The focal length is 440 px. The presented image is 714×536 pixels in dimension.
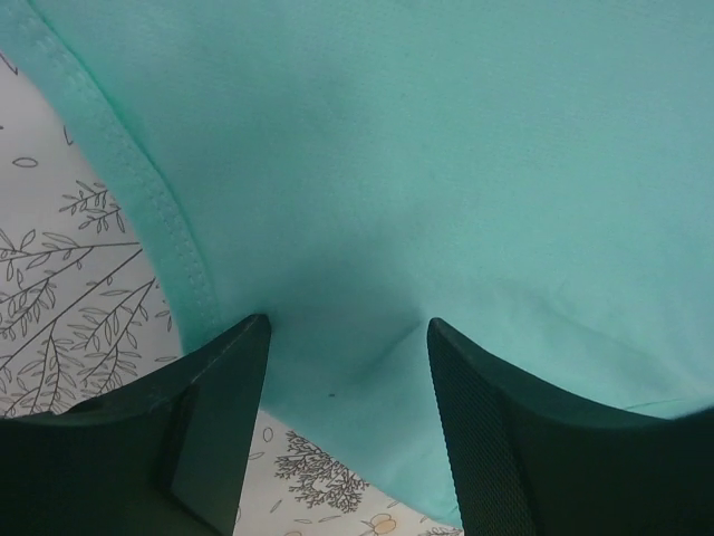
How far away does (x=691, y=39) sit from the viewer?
0.133 meters

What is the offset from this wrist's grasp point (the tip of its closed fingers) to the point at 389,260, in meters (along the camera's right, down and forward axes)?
(0.015, -0.022, -0.001)

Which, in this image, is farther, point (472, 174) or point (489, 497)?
point (472, 174)

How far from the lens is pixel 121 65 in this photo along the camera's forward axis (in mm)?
113

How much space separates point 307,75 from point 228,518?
0.116 meters

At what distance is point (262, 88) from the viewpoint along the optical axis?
0.120 m

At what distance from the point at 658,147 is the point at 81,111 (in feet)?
0.590

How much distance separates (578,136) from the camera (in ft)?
0.462

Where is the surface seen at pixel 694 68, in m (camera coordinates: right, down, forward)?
(0.110, -0.064, 0.137)

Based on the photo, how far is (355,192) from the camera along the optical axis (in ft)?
0.450

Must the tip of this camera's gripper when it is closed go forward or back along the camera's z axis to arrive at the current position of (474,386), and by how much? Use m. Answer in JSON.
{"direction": "back", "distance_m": 0.057}

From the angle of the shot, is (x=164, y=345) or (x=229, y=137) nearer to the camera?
(x=229, y=137)

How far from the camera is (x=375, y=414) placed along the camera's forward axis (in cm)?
17.2

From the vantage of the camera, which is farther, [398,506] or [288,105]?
[398,506]

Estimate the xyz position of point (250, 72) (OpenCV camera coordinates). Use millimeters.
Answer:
(-27, -54, 118)

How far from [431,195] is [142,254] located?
3.65 inches

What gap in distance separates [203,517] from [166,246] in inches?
3.11

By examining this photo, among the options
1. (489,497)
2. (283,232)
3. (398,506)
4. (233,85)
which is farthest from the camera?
(398,506)

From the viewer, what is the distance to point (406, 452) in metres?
0.183

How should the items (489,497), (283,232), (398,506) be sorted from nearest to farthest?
1. (489,497)
2. (283,232)
3. (398,506)

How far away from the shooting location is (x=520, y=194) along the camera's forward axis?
14.6 cm

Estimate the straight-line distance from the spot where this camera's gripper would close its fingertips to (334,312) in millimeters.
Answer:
6

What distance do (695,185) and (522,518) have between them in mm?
148

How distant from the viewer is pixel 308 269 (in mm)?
145

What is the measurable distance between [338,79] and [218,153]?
0.040 m

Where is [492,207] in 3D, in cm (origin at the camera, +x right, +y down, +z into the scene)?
(4.8, -2.2, 14.7)

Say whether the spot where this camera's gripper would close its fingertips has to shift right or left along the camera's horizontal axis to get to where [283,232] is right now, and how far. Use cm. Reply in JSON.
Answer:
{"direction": "left", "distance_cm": 1.9}
